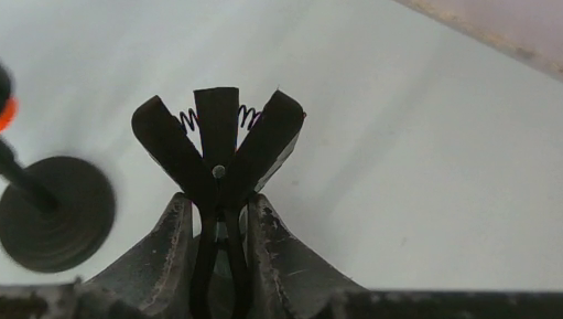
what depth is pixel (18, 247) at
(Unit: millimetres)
Around 393 millimetres.
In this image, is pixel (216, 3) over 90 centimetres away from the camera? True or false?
false
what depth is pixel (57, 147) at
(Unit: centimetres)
Close to 45.0 centimetres.
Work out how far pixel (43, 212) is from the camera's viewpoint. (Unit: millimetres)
About 400 millimetres.
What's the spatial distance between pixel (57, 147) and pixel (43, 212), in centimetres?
~7.8 centimetres
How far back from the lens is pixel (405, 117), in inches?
The camera is 18.8 inches from pixel (405, 117).
